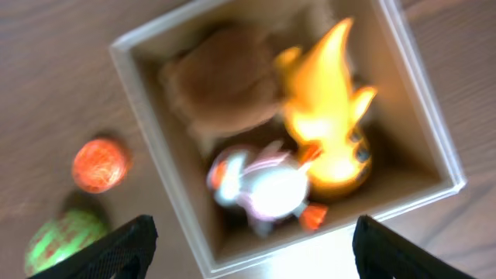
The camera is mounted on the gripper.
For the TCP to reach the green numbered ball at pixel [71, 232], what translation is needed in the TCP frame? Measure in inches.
left 7.3 in, down 5.1 in and forward 4.7 in
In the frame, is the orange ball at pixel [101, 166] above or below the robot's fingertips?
above
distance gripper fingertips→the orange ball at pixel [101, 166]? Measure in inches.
9.1 in
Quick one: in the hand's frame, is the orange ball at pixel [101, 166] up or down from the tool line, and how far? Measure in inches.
down 2.8 in
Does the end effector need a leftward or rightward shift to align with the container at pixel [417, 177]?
right
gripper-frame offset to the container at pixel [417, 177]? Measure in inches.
right 5.2 in, down 1.6 in and forward 3.6 in
